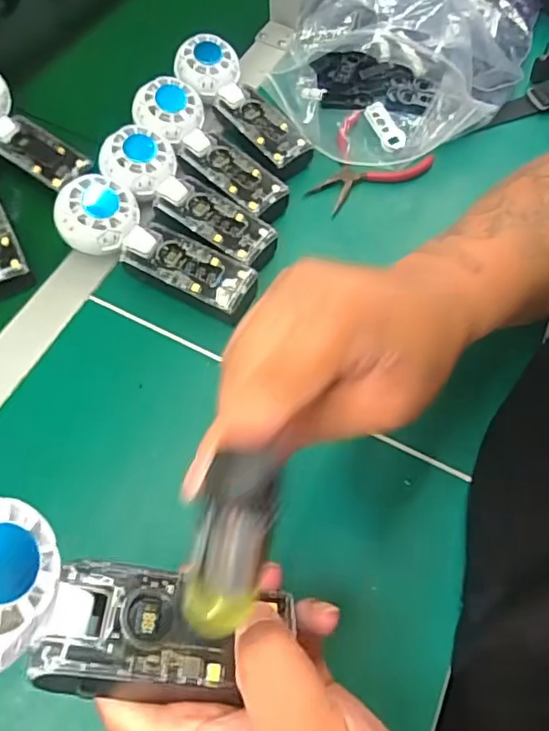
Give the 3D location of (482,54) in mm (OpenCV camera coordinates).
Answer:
(219, -327, 547)

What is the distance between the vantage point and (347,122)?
539 mm

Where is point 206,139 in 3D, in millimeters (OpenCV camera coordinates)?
(-62, -210, 501)

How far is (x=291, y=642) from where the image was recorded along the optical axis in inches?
9.52

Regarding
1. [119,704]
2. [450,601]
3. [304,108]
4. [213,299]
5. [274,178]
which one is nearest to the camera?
[119,704]

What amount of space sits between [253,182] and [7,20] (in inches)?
22.10

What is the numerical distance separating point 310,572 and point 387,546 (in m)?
0.054

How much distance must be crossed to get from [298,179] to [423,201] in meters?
0.119

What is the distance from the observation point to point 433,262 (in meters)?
0.291

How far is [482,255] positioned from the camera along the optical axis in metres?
0.299

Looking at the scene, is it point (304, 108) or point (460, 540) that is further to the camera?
point (304, 108)

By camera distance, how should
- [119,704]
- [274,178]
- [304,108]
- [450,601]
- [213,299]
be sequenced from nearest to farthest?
1. [119,704]
2. [450,601]
3. [213,299]
4. [274,178]
5. [304,108]

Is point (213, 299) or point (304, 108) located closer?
point (213, 299)

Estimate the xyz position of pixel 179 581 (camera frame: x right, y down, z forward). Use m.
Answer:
(-0.042, 0.094, 0.273)

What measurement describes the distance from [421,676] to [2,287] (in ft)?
1.335

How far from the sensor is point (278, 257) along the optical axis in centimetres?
48.1

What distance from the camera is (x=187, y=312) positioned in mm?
463

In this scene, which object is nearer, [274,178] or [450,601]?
[450,601]

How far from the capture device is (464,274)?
285mm

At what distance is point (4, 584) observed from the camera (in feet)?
0.715

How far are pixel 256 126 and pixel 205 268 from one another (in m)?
0.164

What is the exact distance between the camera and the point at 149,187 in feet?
1.556

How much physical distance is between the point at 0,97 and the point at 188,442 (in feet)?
1.199
